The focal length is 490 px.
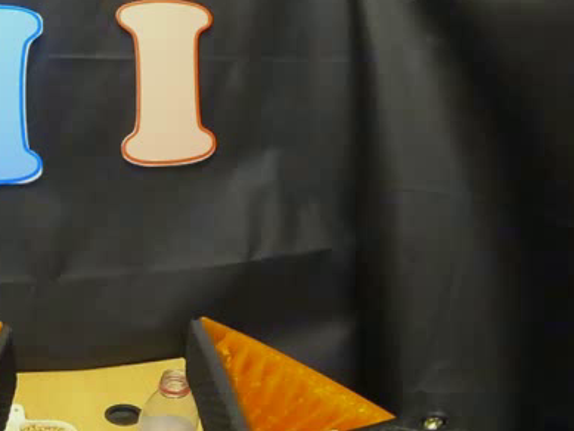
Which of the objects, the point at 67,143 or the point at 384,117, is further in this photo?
the point at 384,117

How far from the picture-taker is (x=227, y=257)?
73.4 cm

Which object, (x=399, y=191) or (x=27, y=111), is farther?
(x=399, y=191)

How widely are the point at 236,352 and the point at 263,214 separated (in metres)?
0.609

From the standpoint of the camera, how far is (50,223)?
576 millimetres

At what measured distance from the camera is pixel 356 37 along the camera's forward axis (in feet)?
2.450

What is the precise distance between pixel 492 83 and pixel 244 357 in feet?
1.973

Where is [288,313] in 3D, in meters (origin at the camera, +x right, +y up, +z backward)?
(0.012, -0.194, -0.823)

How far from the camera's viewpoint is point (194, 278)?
71.2cm

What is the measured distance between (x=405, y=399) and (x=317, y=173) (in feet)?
1.488

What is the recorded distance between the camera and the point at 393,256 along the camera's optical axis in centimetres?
72.6

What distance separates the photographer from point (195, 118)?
0.664m

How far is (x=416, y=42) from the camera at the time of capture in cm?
66.2

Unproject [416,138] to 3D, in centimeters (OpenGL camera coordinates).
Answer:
(20.1, 11.8, -68.7)

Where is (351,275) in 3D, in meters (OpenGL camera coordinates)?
(0.122, -0.122, -0.844)

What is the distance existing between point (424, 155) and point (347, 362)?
41.5cm

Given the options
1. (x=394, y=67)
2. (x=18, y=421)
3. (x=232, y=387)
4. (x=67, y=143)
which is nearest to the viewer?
(x=232, y=387)

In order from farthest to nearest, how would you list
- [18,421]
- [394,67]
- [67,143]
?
[394,67]
[67,143]
[18,421]

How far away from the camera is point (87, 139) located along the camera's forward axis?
0.581m

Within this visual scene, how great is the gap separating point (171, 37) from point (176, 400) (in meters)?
0.534

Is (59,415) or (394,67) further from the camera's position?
(394,67)

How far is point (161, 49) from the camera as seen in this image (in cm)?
61.0

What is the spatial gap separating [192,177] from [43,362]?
0.385 metres
